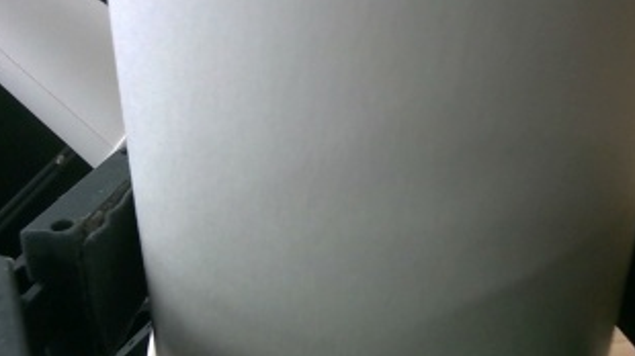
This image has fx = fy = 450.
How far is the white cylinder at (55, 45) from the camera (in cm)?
23.7
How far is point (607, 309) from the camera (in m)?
0.064
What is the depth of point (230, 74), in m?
0.050
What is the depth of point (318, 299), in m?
0.055
